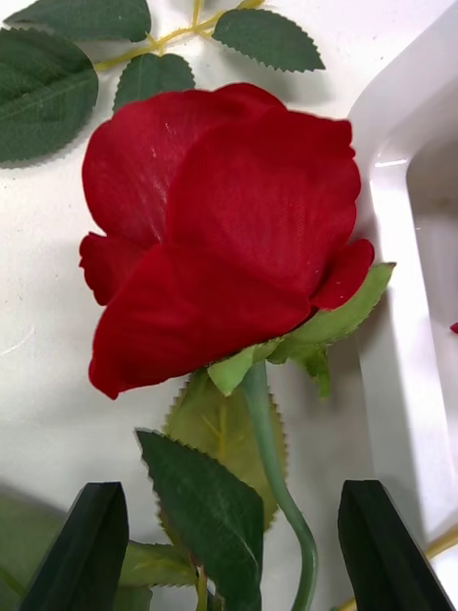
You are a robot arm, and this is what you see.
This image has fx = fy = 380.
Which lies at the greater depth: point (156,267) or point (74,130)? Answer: point (74,130)
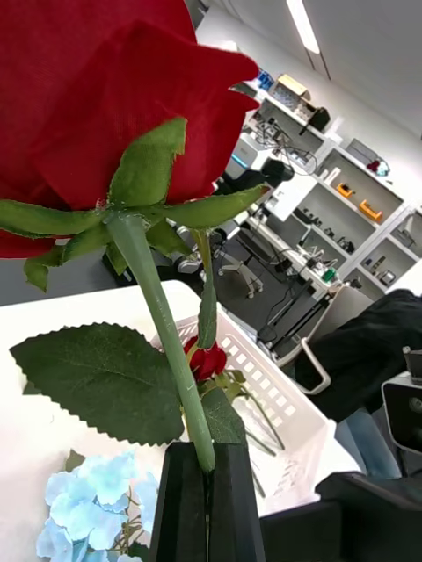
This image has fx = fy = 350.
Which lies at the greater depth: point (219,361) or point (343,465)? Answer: point (343,465)
